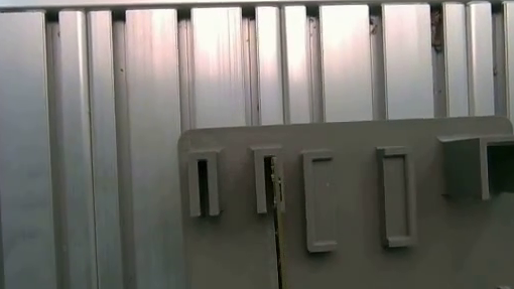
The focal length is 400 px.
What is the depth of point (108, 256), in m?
0.24
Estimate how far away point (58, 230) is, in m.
0.24
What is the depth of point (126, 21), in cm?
24.4
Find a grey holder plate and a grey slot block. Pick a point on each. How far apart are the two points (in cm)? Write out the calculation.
Grey holder plate: pixel (381, 247), depth ≈ 24.2 cm
Grey slot block: pixel (397, 186), depth ≈ 23.3 cm
Gap in the image plane ≈ 3.8 cm
Depth gap = 24.2 − 23.3 = 0.9 cm
Total distance = √(gap in the image plane² + depth gap²) = √(3.8² + 0.9²) = 3.9 cm
